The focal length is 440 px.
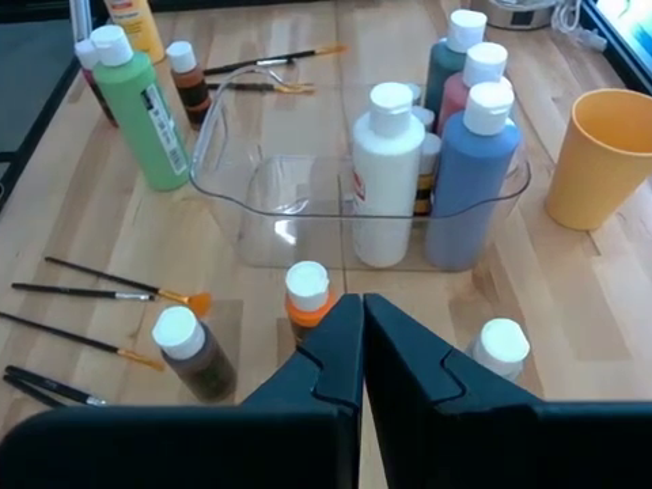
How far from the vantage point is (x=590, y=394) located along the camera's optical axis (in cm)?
32.1

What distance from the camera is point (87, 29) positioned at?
2.145ft

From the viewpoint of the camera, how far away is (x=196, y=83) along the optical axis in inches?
18.97

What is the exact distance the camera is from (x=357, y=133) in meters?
0.297

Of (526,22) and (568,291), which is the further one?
(526,22)

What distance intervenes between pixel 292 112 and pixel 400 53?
0.185 metres

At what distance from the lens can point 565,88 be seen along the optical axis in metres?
0.534

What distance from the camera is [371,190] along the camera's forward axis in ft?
1.037

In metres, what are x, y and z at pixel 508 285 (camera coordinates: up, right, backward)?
(-0.036, 0.159, -0.379)

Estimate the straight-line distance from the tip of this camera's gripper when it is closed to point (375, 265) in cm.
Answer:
28.9

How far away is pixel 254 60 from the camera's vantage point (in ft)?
1.996

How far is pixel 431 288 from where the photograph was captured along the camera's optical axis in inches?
15.07

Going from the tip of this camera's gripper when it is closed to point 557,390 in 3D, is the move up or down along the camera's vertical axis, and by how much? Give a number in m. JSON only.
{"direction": "down", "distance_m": 0.091}

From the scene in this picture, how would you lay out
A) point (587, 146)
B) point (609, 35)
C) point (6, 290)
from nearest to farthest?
point (587, 146), point (6, 290), point (609, 35)

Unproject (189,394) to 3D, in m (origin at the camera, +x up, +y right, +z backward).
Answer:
(-0.116, -0.106, -0.339)

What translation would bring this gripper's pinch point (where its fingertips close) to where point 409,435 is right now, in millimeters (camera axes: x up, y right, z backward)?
(-13, 2, 39)

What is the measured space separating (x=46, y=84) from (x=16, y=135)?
353 mm

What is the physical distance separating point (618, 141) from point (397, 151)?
0.770 feet

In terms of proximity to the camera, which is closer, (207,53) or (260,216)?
(260,216)

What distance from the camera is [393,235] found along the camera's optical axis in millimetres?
343

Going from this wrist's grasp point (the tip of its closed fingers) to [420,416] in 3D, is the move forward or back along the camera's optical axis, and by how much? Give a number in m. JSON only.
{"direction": "back", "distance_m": 0.044}

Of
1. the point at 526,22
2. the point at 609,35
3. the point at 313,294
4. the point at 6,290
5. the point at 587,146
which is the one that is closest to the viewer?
the point at 313,294

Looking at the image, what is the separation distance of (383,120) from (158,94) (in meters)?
0.230

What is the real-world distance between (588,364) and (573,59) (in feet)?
1.410

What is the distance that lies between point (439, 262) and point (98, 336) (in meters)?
0.300

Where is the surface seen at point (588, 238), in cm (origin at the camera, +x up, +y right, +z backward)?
(0.6, 24.5, -40.3)
